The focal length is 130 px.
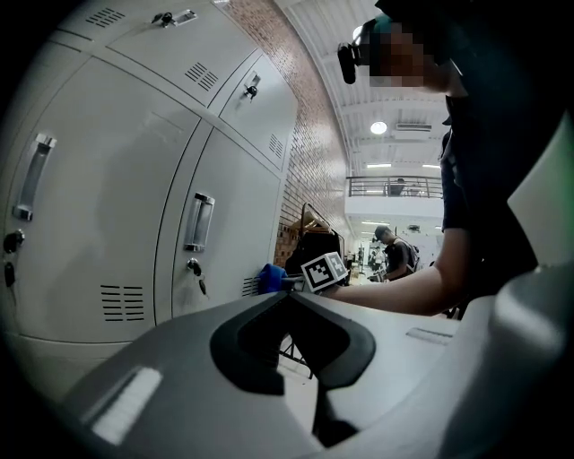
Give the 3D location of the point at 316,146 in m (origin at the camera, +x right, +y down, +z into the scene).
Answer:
(0.450, -1.285, 1.923)

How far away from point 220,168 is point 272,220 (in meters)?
0.217

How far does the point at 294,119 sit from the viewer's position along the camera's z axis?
523 millimetres

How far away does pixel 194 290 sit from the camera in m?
0.214

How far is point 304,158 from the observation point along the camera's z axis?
160.5 cm

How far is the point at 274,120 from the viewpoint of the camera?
1.294ft

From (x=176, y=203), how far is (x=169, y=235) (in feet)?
0.178

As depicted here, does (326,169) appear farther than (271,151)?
Yes

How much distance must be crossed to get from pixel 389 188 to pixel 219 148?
5549 mm

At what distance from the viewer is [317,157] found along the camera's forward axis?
2014mm

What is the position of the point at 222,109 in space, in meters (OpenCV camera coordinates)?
(-0.146, -0.266, 0.229)

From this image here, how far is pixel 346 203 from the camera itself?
4.514 m

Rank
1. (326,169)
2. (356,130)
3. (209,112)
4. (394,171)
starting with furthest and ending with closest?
1. (394,171)
2. (356,130)
3. (326,169)
4. (209,112)

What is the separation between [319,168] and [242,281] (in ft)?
7.173

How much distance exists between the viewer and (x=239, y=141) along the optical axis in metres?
0.284

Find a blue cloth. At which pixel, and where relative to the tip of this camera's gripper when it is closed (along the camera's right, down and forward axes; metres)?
(271, 277), offset (-0.050, 0.074, 0.223)

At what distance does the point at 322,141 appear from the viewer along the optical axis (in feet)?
7.216

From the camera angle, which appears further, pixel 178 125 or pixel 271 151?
pixel 271 151
